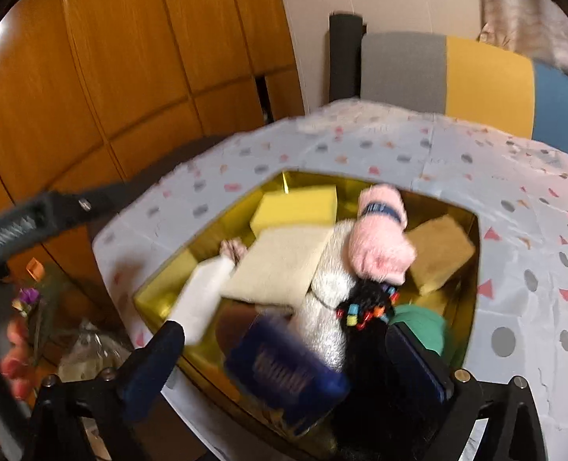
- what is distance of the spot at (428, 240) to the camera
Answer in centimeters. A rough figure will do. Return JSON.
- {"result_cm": 20}
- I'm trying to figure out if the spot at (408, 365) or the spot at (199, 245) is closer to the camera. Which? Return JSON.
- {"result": "spot at (408, 365)"}
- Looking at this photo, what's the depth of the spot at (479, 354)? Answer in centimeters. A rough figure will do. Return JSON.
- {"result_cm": 14}
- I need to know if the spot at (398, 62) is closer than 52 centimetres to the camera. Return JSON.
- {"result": false}
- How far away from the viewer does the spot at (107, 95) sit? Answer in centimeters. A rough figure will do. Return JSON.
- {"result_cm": 56}
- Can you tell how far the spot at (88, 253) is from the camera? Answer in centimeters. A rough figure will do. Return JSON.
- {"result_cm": 66}
